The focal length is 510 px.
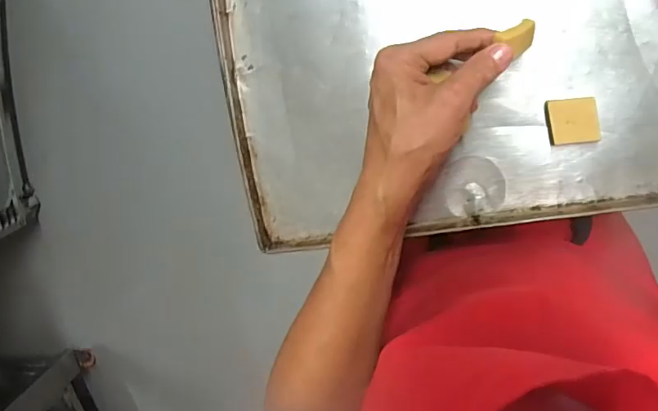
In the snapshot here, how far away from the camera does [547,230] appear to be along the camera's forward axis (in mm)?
531

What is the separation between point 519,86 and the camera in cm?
38.7

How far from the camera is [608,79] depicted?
369 mm

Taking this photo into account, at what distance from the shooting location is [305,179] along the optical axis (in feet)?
1.48

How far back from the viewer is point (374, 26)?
0.40 metres

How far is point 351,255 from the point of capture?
1.129 ft
